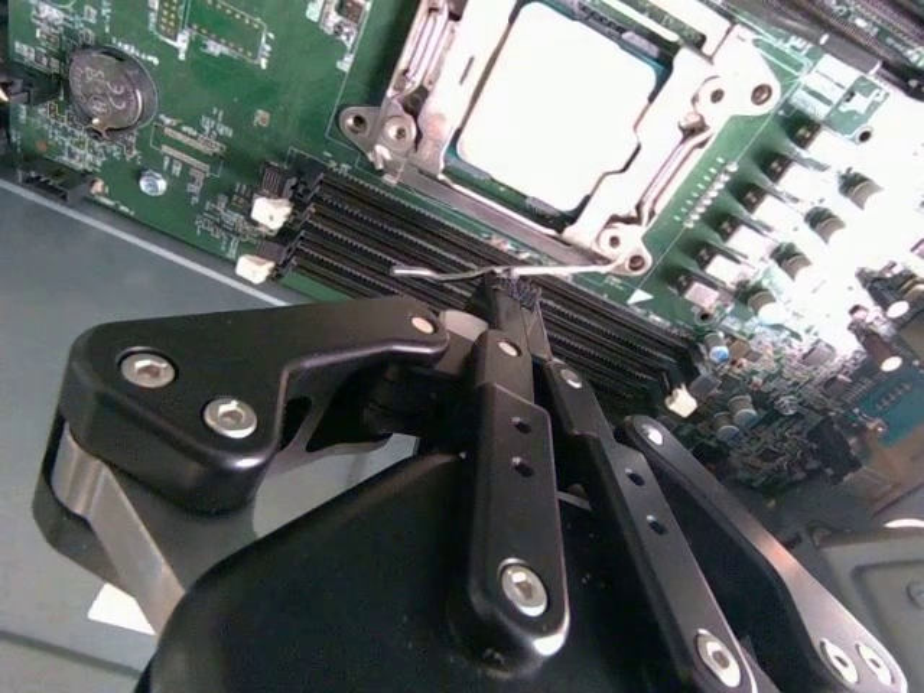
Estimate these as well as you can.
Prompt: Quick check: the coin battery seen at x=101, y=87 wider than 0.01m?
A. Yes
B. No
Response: A. Yes

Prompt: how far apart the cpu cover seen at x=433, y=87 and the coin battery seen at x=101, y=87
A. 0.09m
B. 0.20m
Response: A. 0.09m

